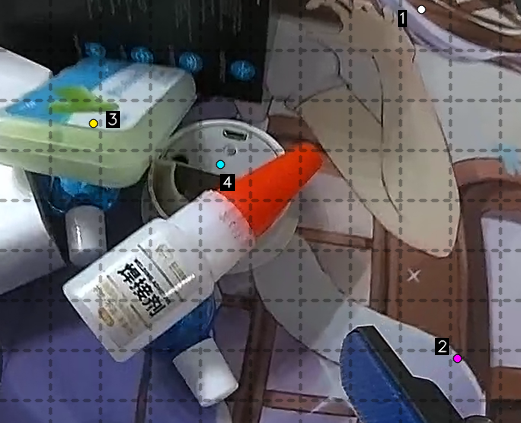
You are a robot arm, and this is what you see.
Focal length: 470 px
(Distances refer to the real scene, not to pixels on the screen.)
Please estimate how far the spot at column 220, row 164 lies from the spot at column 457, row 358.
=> Estimated: 4.3 inches.
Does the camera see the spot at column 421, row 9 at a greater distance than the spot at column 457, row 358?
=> Yep.
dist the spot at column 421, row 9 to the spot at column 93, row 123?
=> Just about 8.7 inches.
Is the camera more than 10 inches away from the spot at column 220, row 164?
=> Nope.
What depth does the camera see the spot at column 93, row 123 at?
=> 5.0 inches, roughly.
